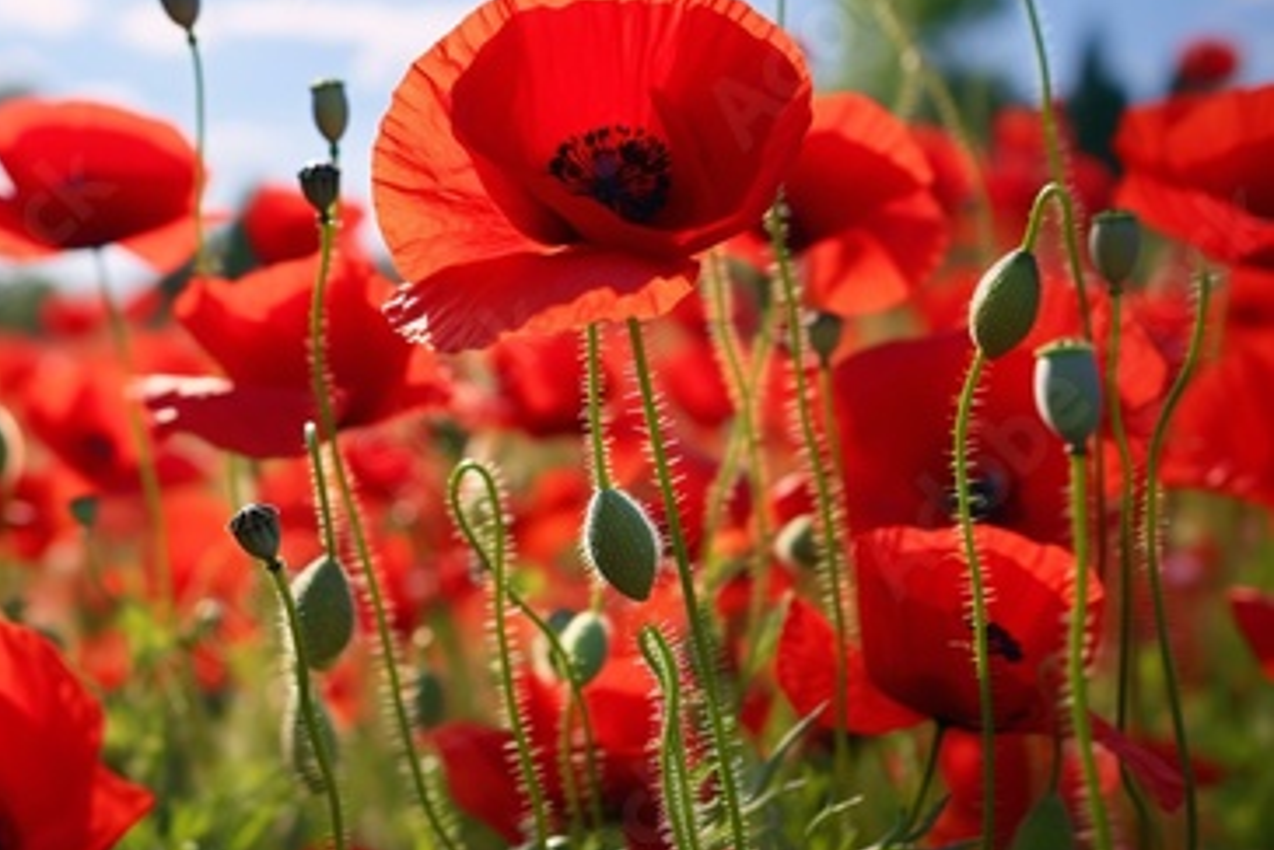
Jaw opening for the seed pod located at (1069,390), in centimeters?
1.0
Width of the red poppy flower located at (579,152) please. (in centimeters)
7.5
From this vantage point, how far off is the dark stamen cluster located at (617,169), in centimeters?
52.1
